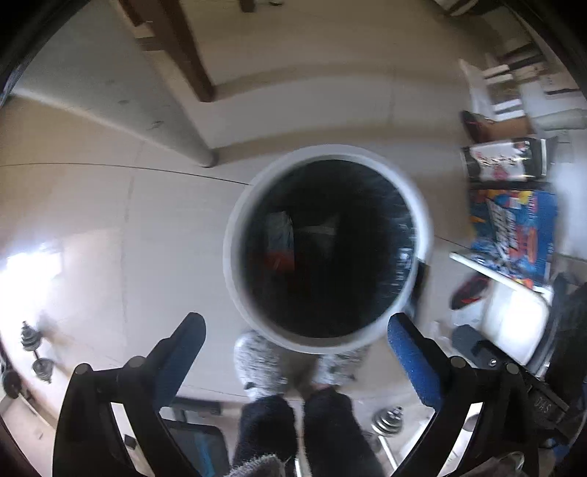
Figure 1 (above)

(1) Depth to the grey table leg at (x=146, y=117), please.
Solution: 6.0 in
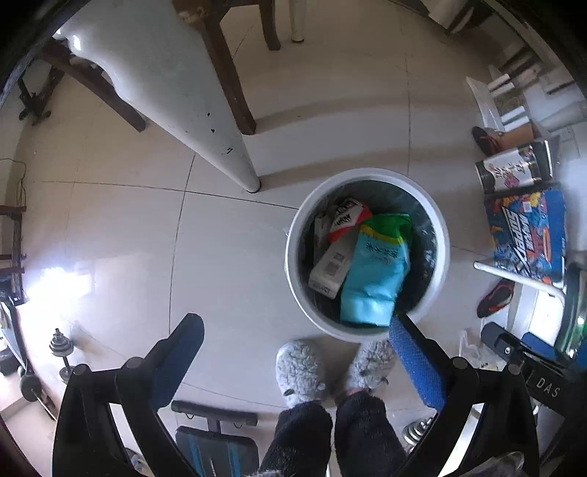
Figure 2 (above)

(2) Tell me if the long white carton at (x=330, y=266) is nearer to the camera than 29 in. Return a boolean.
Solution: true
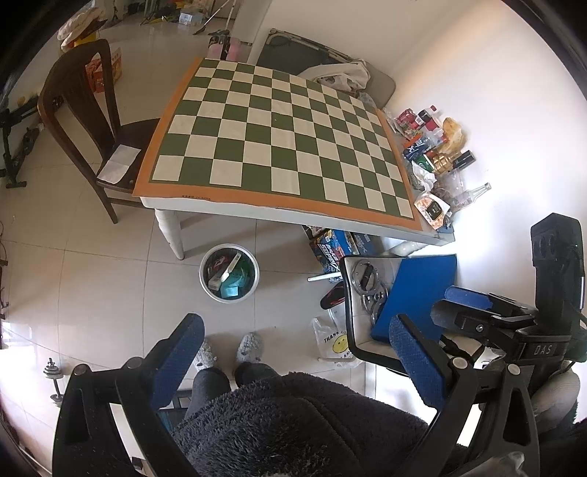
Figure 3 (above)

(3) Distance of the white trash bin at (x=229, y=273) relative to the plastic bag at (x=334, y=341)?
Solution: 27.6 in
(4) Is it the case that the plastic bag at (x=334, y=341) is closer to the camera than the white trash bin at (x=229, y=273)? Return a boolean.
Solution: false
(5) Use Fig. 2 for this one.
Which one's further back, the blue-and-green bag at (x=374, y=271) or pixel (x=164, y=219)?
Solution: pixel (x=164, y=219)
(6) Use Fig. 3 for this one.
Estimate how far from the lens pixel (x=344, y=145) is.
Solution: 27.1 in
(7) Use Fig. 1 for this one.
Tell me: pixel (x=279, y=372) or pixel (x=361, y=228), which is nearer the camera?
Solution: pixel (x=361, y=228)
